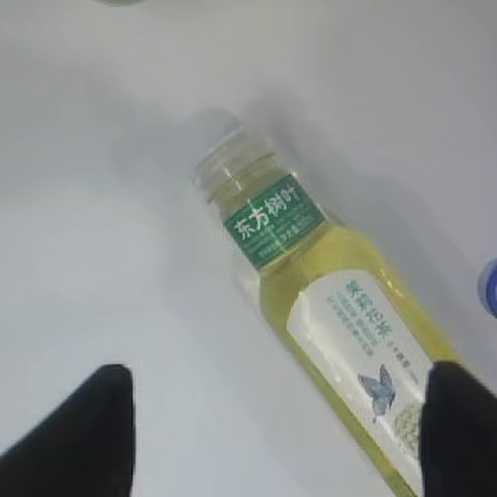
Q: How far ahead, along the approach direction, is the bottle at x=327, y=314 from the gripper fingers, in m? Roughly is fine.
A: 0.16 metres
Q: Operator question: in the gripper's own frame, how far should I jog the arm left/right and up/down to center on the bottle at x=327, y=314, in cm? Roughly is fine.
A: 2 centimetres to the right / 6 centimetres down
